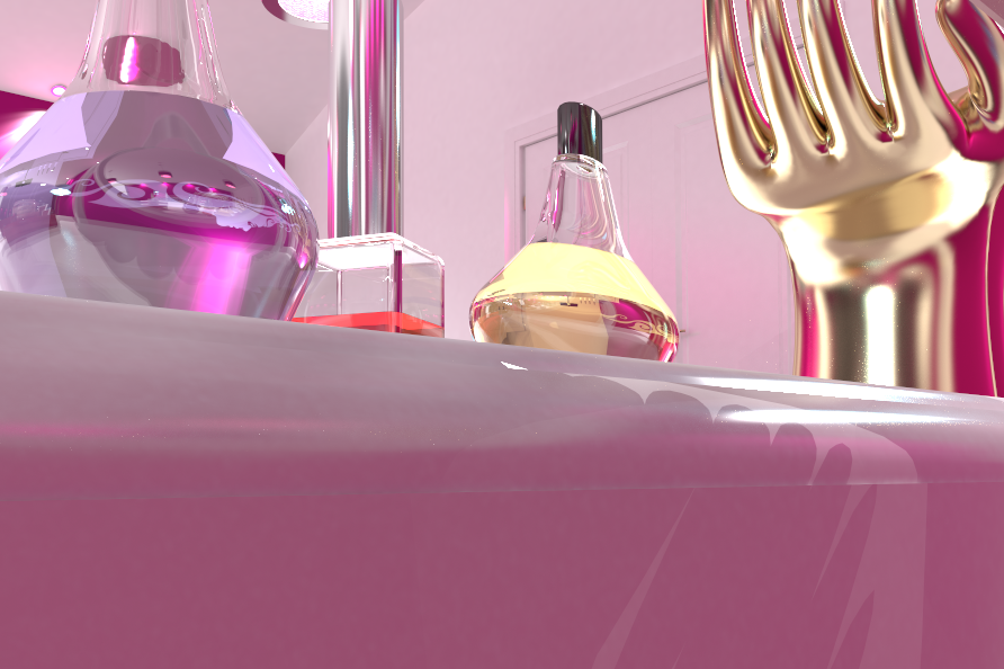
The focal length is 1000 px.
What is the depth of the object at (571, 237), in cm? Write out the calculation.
Edges: (576, 102), (578, 352)
Actual size ≈ 6.8 cm
Size in pixels = √((578 - 576)² + (352 - 102)²) = 250 px
Distance from the camera = focal length × actual size / size in pixels = 1000 × 6.8 / 250 = 27.2 cm
